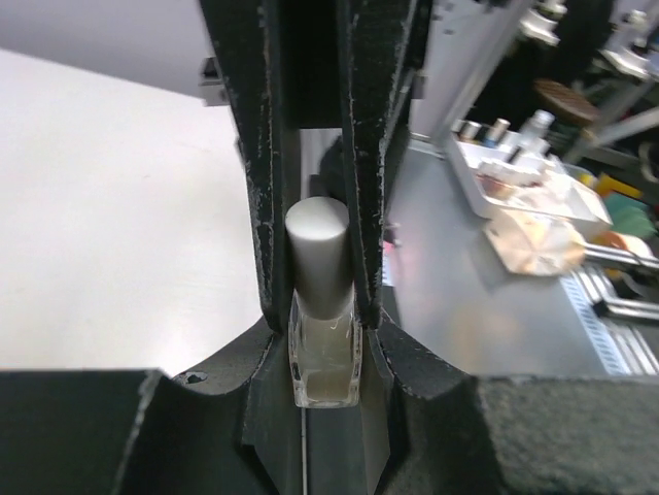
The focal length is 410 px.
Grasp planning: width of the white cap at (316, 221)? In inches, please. roughly 0.5 in
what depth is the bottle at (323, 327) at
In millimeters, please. About 105 mm from the camera.
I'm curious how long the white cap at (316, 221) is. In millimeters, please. 31 mm or so.
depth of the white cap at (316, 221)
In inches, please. 3.6 in, roughly.
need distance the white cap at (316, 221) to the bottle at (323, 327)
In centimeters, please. ~2.9 cm
